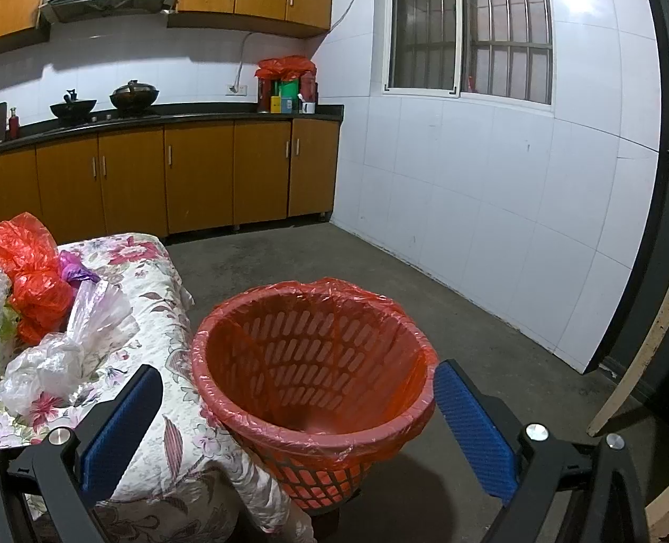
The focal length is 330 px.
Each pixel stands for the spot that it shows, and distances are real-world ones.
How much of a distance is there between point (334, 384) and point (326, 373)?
0.025 metres

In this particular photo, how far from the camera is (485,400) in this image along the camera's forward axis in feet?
0.279

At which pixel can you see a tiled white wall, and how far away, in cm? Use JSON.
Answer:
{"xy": [485, 204], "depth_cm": 138.4}

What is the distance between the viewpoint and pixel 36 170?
111.5 centimetres

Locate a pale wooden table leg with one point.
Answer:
(659, 330)

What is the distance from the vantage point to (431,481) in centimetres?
67.1

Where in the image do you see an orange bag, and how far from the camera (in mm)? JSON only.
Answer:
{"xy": [44, 294], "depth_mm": 257}

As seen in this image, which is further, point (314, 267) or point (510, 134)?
point (314, 267)

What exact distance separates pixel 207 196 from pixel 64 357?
1.748 meters

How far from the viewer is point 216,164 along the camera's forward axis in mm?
1756

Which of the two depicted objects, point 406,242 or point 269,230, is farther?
point 269,230

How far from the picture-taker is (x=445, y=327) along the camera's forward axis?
132.4 cm

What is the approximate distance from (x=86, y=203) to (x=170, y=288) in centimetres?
147.2

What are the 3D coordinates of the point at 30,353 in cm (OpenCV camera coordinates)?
(-30.8, 8.7, 21.7)

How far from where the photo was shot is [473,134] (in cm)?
134.8

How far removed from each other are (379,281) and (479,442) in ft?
5.190

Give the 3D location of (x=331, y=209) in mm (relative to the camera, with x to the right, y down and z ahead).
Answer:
(-16, -459, 2389)

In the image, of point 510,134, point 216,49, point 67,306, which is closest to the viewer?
point 67,306

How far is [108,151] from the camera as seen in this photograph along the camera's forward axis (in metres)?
1.348

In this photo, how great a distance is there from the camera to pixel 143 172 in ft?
4.978
